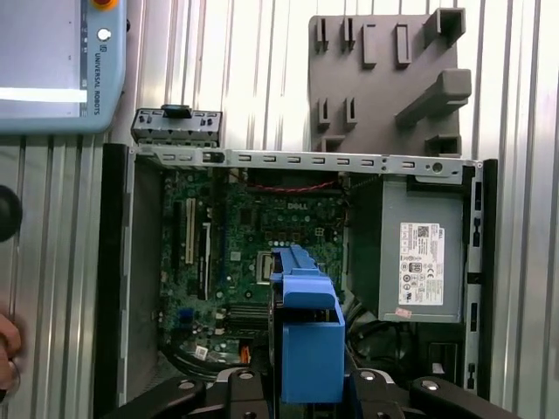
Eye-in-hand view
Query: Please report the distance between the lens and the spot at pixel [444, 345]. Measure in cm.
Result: 32.7 cm
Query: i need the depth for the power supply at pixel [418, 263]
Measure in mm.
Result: 325 mm
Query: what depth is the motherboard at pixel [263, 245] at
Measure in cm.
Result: 46.3 cm
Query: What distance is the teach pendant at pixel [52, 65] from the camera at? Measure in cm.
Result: 44.9 cm
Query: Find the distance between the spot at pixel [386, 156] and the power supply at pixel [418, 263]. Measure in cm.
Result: 10.5 cm
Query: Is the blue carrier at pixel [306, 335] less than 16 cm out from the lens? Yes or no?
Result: Yes
